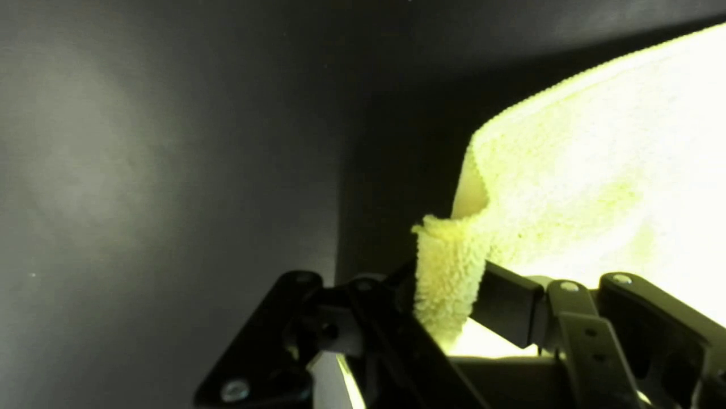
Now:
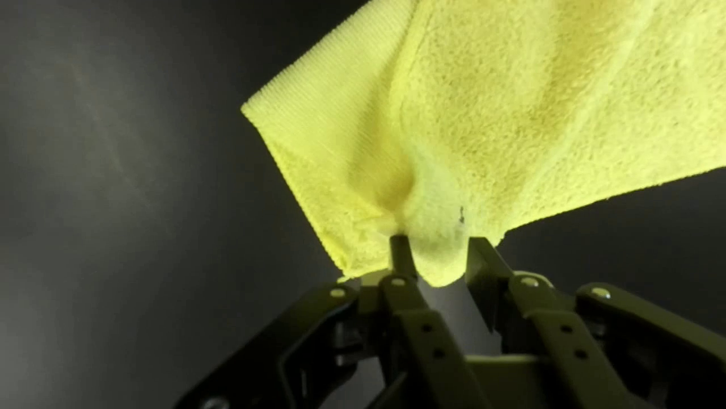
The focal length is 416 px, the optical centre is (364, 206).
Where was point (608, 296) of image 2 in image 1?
on the gripper
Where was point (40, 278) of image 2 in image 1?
out of view
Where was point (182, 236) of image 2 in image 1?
out of view
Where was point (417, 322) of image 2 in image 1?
on the gripper
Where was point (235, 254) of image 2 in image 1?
out of view
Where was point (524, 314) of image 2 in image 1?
on the gripper
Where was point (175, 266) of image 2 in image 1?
out of view
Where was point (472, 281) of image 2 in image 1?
on the gripper
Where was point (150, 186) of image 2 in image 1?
out of view
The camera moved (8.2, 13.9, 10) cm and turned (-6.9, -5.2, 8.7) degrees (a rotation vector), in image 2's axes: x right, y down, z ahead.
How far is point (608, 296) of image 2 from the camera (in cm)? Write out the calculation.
Same point in image 1: it moves with the camera, so can't triangulate
Estimated depth ≈ 11.7 cm
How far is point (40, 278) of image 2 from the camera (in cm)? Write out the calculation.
Same point in image 1: out of view, so can't triangulate
Estimated depth ≈ 23.5 cm
